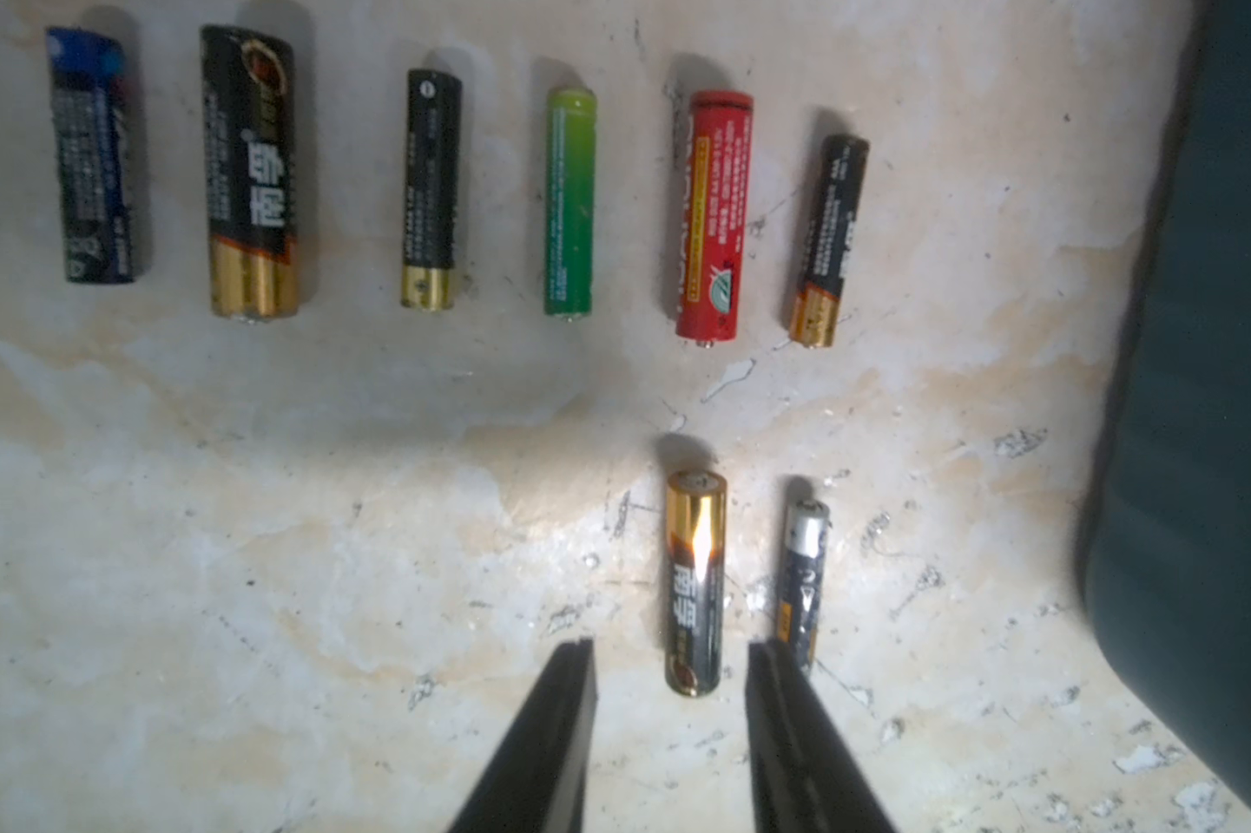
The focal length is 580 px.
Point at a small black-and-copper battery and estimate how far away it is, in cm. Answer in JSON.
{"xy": [698, 494], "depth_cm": 13.0}
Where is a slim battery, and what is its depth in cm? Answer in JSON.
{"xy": [84, 56], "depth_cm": 10.2}
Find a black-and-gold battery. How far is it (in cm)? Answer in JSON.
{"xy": [831, 230], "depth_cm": 12.6}
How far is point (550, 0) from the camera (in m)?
0.119
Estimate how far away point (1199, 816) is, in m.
0.186
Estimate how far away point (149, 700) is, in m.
0.132
